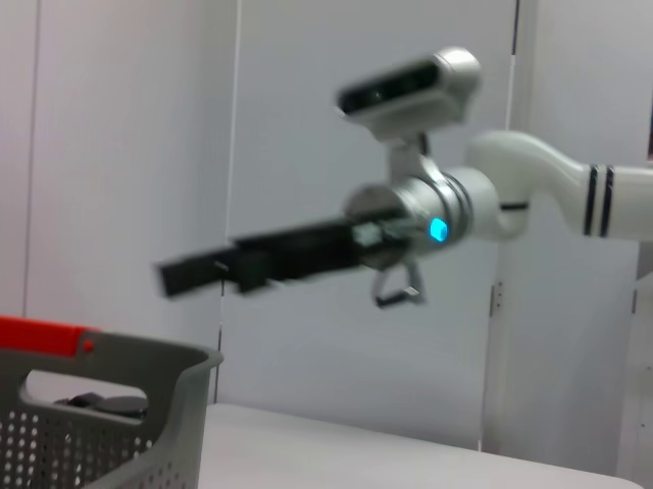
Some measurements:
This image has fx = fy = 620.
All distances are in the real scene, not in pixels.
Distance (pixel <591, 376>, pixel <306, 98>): 555 millimeters
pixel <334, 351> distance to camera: 916 millimeters
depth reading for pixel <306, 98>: 912 millimeters
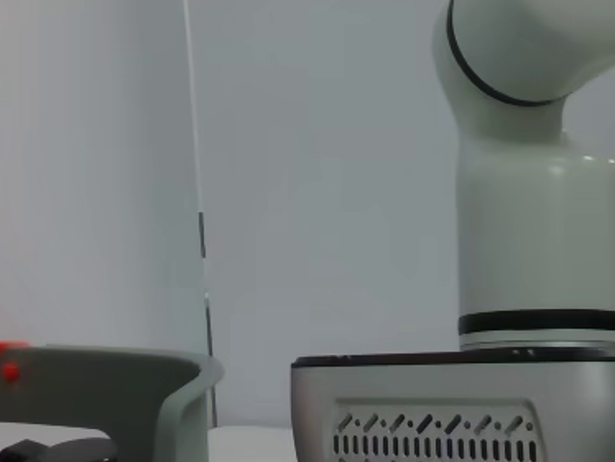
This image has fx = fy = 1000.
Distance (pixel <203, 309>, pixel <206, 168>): 136 millimeters
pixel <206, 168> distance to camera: 943 millimeters
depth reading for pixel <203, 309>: 957 millimeters
